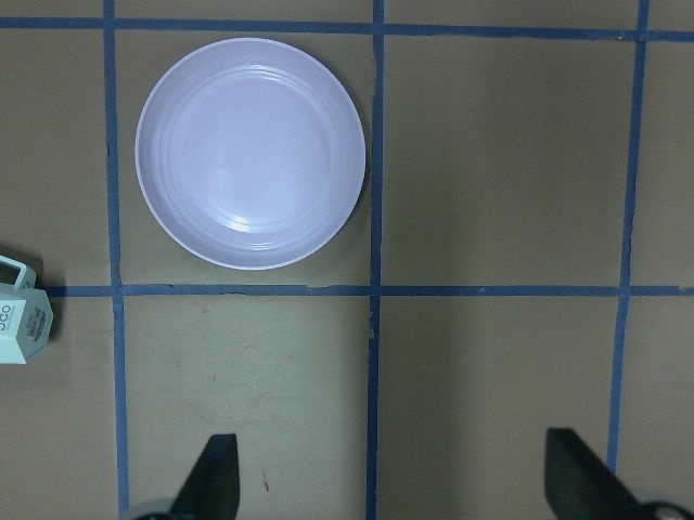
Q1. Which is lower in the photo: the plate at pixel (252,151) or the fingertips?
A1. the fingertips

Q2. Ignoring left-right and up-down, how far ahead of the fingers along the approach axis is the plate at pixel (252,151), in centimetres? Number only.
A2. 31.1

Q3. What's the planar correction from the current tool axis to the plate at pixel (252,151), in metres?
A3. left: 0.104, up: 0.124

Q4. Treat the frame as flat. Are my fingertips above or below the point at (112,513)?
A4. above

